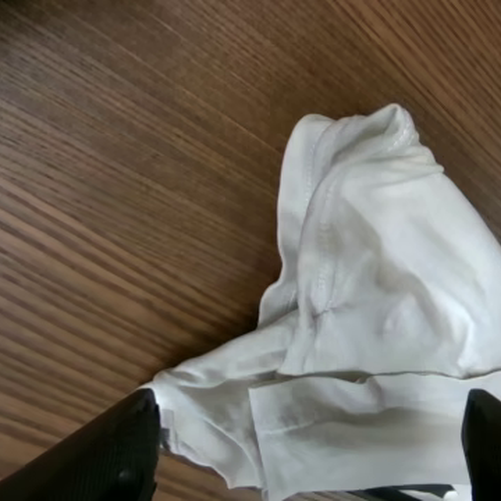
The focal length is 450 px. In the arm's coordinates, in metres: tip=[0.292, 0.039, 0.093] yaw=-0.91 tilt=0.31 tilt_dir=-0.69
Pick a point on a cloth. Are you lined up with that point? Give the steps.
Cloth: at (408, 320)
Where the gripper would land: (237, 239)
Gap right in the image ~ 0.072 m
Gap up in the image ~ -0.039 m
Image right, in the arm's axes = (cos(yaw), sin(yaw)) = (cos(-0.91), sin(-0.91)) = (0.614, -0.790)
Image up, in the arm's axes = (-sin(yaw), cos(yaw)) = (0.790, 0.614)
Move = gap right * image right + gap up * image up = 0.072 * (0.614, -0.790) + (-0.039) * (0.790, 0.614) = (0.013, -0.081) m
New position = tip + move = (0.292, 0.039) + (0.013, -0.081) = (0.305, -0.042) m
Length of the move = sqrt(0.013**2 + (-0.081)**2) = 0.082 m
Lined up (within 0.02 m)? 0.082 >= 0.02, so no
